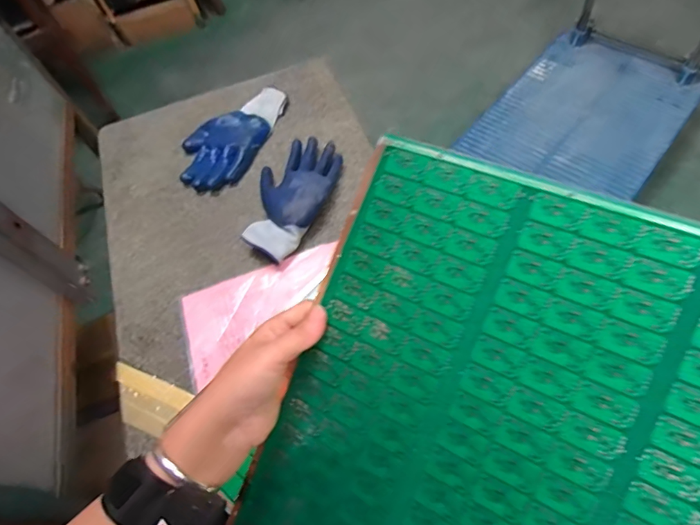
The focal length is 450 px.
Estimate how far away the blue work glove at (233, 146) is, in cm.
73.6
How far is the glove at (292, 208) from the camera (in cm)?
65.4
